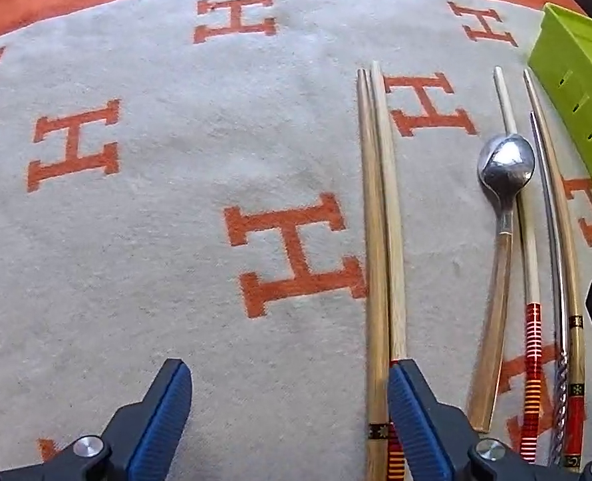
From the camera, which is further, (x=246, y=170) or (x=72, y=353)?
(x=246, y=170)

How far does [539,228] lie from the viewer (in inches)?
6.88

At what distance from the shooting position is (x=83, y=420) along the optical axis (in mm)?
120

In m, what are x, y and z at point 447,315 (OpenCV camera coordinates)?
(0.059, 0.029, 0.151)

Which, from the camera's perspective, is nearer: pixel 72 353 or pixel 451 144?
pixel 72 353

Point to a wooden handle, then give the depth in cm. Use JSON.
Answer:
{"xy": [495, 324], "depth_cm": 14.7}

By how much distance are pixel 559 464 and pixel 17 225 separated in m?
0.252

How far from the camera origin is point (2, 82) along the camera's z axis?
0.592 ft

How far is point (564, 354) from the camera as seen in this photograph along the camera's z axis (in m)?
0.146

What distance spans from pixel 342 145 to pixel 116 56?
0.131 meters

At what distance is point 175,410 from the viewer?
0.099m

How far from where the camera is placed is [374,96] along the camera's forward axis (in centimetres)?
19.4

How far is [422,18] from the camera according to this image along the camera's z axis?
0.232 meters

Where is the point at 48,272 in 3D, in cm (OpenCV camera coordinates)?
(-9.8, 1.1, 14.1)

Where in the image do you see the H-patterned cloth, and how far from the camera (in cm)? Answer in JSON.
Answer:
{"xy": [86, 227], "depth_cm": 15.0}

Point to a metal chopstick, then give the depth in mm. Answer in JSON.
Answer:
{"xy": [554, 240], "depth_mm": 171}

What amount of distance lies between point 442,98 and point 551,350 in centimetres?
13.7

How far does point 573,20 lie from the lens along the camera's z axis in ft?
0.669

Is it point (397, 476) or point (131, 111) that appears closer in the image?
point (397, 476)

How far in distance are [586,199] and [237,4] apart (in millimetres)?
232
